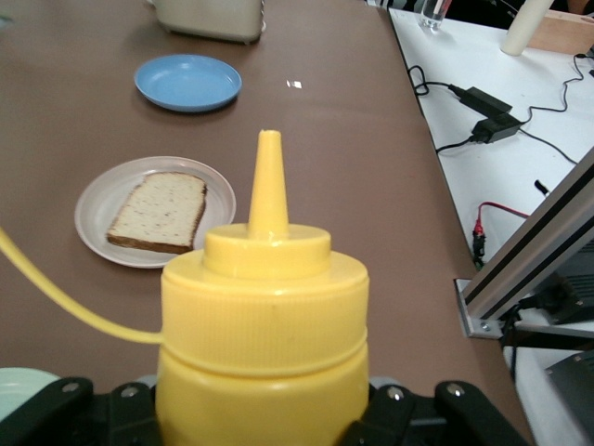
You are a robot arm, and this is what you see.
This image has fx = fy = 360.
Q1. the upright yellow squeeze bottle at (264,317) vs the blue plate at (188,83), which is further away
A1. Looks like the blue plate.

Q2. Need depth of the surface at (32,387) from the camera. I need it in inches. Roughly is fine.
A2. Its depth is about 12 inches.

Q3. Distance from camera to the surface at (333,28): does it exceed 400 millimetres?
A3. Yes.

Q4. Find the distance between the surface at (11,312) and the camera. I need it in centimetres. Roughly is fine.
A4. 38 centimetres from the camera.

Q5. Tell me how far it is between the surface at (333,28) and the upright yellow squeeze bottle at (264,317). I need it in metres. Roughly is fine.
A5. About 1.14 metres.

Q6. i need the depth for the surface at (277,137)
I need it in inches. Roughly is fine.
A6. It's about 4 inches away.

